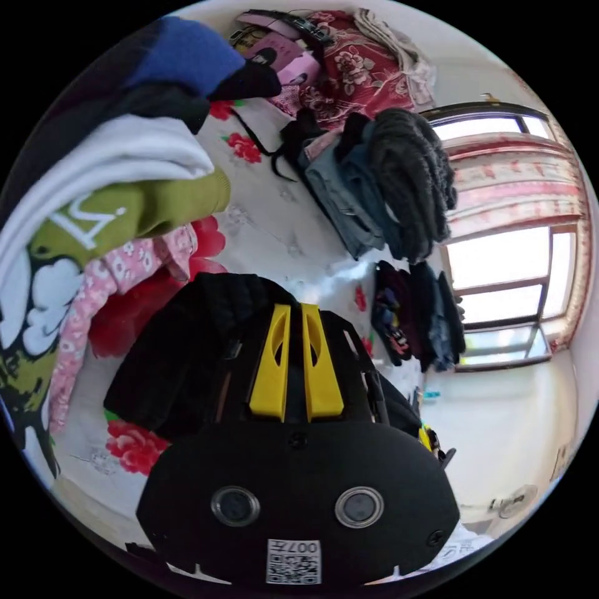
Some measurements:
Query: Calculate the distance from the spot at pixel [152, 244] to the spot at pixel [304, 251]. Give it in cm. Reply in plain English.
Result: Approximately 28.4 centimeters.
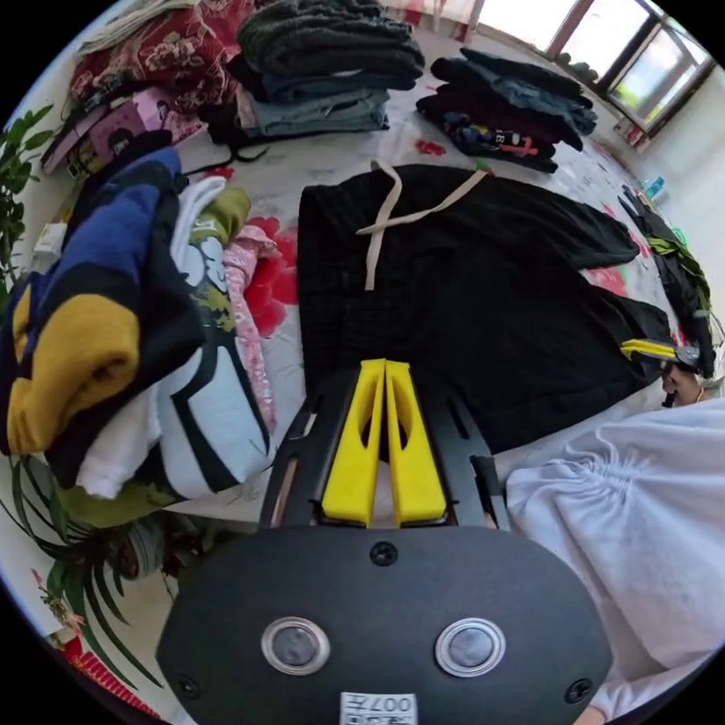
Query: Calculate the distance from the spot at pixel [254, 164] to the spot at pixel [451, 258]. Give it in cm. Reply in plain English.
Result: Approximately 46.5 centimeters.
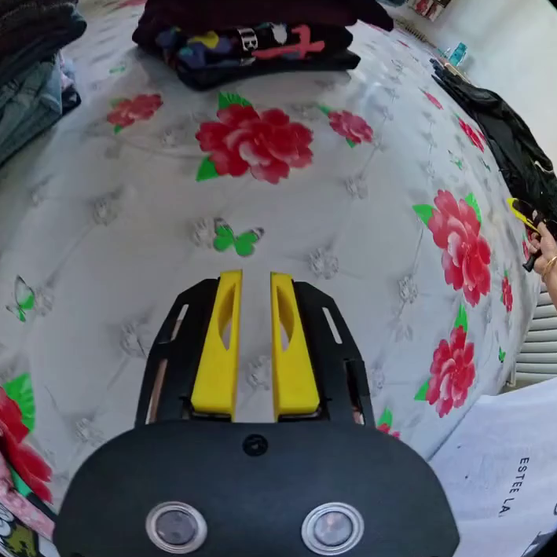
Query: Calculate the distance from the spot at pixel [426, 254] to the spot at pixel [207, 231]. Give it in cm. Reply in plain English.
Result: Approximately 30.0 centimeters.
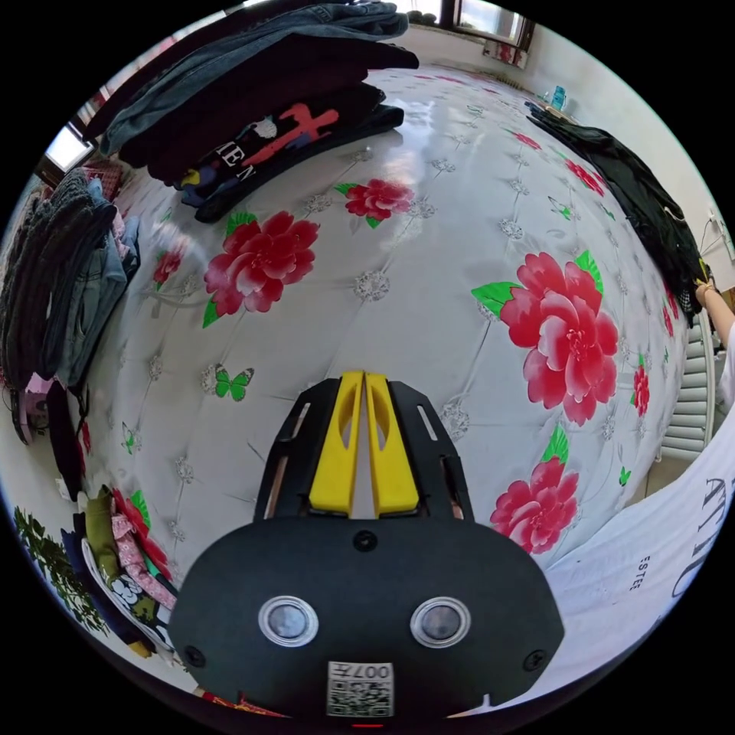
Query: Calculate the distance from the spot at pixel [364, 488] to the spot at pixel [394, 221]. Give it in cm. Reply in plain English.
Result: Approximately 28.8 centimeters.
